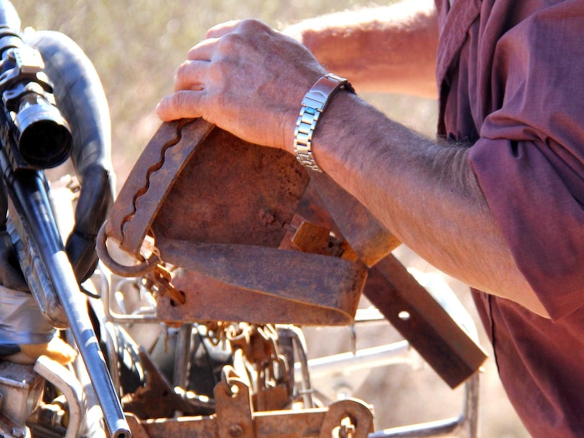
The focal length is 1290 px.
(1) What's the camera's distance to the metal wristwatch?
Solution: roughly 853 mm
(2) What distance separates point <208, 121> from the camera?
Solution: roughly 871 mm
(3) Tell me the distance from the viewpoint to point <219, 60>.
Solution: roughly 886 mm
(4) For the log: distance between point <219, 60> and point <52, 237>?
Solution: roughly 165 mm
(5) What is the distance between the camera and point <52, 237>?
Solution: roughly 869 mm
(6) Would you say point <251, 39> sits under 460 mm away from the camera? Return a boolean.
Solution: false
